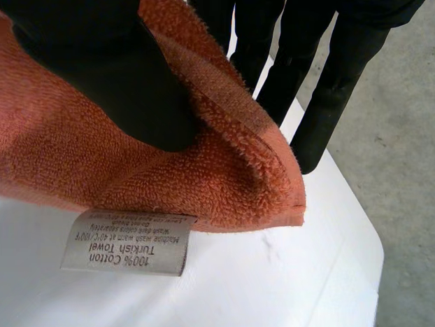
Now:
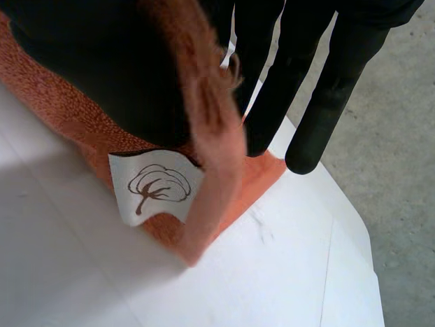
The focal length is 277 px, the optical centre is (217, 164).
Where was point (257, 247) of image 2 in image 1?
[263, 265]
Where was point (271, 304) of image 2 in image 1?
[266, 309]
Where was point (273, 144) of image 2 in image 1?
hidden
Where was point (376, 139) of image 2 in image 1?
[403, 169]
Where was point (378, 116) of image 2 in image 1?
[407, 148]
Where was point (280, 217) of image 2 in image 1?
[289, 240]
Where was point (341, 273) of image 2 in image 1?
[338, 290]
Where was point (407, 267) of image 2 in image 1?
[419, 289]
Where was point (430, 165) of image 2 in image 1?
out of view
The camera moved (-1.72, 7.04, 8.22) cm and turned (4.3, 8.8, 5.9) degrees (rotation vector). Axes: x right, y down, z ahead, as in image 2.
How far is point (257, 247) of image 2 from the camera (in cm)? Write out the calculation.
In image 1: (263, 265)
Lens distortion: small
With the camera's turn undone = (263, 265) rotated by (-4.3, -8.8, -5.9) degrees = (232, 284)
Shift in y = 284 - 247 = 37 px
Pixels from centre = 284 - 164 = 120 px
Depth = (focal length * move down - pixels from centre * move ahead) / shift = (277 * 7.04 - 120 * 8.22) / 37 = (1950.08 - 986.4) / 37 = 963.68 / 37 = 26.0 cm
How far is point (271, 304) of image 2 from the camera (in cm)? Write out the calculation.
In image 1: (266, 309)
Lens distortion: small
With the camera's turn undone = (266, 309) rotated by (-4.3, -8.8, -5.9) degrees = (240, 330)
Shift in x = 240 - 271 = -31 px
Pixels from centre = 240 - 217 = 23 px
Depth = (focal length * move right - pixels from centre * move ahead) / shift = (277 * (-1.72) - 23 * 8.22) / (-31) = (-476.44 - 189.06) / (-31) = -665.5 / (-31) = 21.5 cm
